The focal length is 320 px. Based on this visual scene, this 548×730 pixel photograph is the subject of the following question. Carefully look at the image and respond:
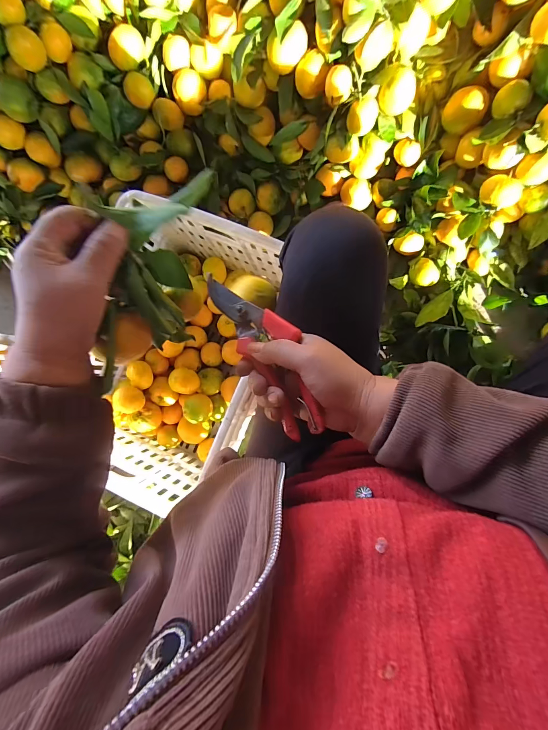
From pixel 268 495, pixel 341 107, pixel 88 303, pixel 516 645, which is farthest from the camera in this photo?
pixel 341 107

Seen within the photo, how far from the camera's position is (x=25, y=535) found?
22.2 centimetres

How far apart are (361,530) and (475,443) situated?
0.342 feet

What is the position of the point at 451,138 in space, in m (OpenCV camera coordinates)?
(0.334, -0.427, 0.603)

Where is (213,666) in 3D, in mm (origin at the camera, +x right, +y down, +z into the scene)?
(-22, 109, 115)

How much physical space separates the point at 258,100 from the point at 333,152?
18.4cm

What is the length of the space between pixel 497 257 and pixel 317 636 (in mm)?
752

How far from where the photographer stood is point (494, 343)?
2.293 feet

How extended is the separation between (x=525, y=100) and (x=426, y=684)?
734 millimetres

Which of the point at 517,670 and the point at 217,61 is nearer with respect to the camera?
the point at 517,670

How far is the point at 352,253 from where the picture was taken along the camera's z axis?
314 millimetres

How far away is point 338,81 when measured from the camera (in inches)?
21.05

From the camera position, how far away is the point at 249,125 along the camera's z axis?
650 mm

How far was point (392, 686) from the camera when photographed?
0.413ft

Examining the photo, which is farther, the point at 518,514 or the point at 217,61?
the point at 217,61

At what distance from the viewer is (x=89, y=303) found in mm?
238

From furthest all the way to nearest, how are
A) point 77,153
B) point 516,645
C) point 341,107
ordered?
point 77,153
point 341,107
point 516,645

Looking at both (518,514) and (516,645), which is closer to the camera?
(516,645)

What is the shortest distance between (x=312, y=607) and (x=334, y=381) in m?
0.150

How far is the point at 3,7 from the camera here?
1.725 feet

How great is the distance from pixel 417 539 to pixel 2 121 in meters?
0.944

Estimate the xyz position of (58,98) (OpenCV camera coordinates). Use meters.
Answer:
(-0.418, -0.516, 0.621)

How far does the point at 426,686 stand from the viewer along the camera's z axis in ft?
0.407
